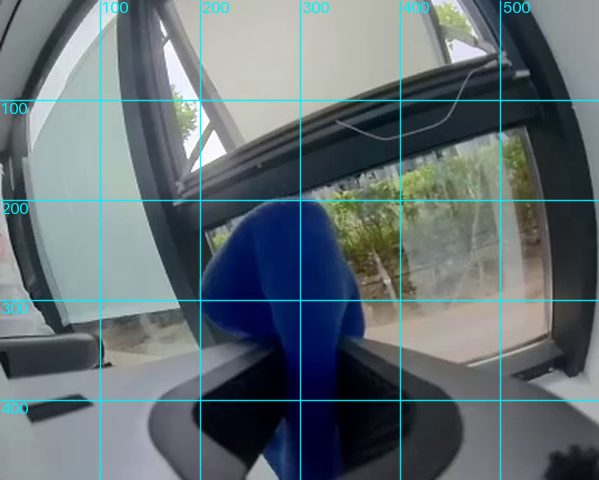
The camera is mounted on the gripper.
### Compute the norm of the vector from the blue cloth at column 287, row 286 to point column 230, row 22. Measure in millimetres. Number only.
888

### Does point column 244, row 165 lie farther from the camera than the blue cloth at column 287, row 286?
Yes.

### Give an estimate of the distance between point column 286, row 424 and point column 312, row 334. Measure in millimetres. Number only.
48

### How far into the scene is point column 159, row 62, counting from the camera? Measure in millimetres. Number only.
544

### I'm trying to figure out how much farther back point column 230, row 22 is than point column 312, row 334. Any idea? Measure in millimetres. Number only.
477

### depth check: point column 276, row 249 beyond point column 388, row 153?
No.

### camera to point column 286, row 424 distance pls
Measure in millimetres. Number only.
93

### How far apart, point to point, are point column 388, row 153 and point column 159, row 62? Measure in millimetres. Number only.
722

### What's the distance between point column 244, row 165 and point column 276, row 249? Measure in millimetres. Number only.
419

